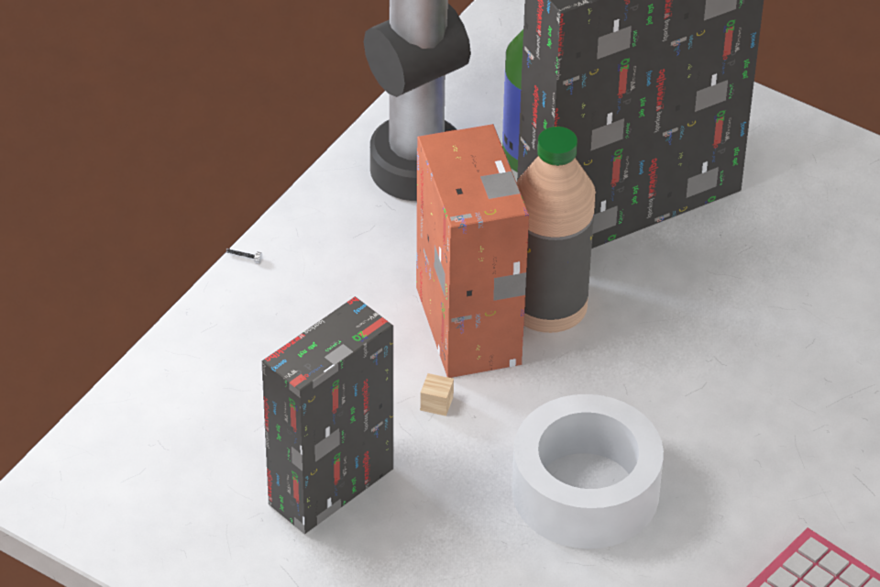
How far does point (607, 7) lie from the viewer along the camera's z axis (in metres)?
2.26

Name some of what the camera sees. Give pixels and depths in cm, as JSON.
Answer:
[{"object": "bolt", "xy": [256, 256], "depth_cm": 242.5}, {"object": "bottle", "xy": [557, 234], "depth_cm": 230.0}]

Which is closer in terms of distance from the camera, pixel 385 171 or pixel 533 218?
pixel 533 218

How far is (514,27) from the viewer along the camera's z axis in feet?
8.65

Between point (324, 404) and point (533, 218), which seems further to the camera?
point (533, 218)

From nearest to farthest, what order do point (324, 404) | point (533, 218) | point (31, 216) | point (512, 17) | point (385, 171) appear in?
point (324, 404) → point (533, 218) → point (385, 171) → point (512, 17) → point (31, 216)

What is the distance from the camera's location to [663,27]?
7.558 feet

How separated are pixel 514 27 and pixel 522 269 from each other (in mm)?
421

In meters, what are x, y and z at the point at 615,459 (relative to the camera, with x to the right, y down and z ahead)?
(0.135, 0.128, 2.287)

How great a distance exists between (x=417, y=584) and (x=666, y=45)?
0.47 metres

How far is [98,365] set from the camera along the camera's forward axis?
354.0 cm

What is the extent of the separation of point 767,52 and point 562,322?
1.64m

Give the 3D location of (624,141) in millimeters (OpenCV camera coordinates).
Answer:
(148, -121, 2374)

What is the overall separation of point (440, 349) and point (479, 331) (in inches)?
2.04

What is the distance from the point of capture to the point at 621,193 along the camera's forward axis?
241.7cm

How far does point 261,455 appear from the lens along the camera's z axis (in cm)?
228.9

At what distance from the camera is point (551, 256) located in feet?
7.61

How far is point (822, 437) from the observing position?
230.8 cm
